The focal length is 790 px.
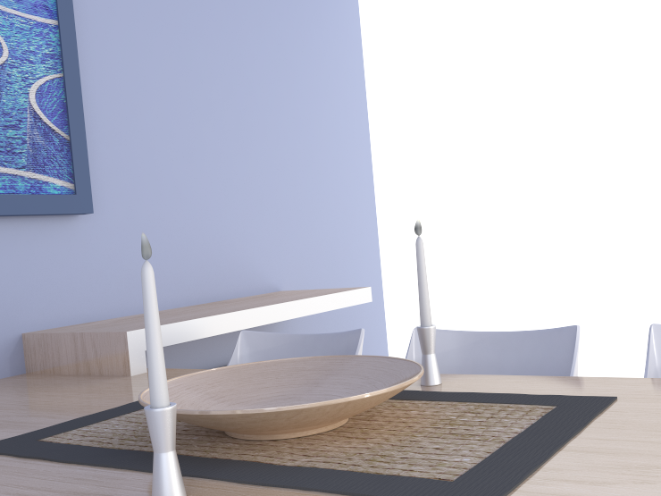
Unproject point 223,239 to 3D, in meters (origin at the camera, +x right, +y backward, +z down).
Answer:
(-0.43, -3.19, -0.03)

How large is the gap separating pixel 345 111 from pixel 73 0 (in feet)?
5.42

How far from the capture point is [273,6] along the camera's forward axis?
358 cm

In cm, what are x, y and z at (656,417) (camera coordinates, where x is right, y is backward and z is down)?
(51, -121, 26)

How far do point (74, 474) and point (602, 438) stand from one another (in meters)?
0.78

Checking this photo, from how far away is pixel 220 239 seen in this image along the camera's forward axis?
318 cm

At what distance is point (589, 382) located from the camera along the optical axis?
152 centimetres

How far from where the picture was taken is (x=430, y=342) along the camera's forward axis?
164cm

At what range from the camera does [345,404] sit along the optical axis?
1171 millimetres

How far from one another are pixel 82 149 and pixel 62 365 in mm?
700

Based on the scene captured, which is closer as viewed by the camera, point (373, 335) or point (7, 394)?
point (7, 394)

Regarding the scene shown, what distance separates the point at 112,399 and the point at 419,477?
1.02 metres

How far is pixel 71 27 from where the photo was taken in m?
2.56

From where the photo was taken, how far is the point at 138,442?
135 centimetres

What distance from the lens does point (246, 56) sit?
340cm

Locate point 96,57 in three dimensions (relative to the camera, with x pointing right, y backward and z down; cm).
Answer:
(-79, -273, -65)

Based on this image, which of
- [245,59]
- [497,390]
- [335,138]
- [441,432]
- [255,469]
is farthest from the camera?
[335,138]

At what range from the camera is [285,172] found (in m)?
3.57

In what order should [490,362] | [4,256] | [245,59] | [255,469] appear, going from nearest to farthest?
[255,469]
[490,362]
[4,256]
[245,59]

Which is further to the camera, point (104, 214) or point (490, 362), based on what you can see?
point (104, 214)

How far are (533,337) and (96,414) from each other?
103cm

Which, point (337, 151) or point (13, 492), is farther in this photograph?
point (337, 151)

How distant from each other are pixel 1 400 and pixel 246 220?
1541 millimetres
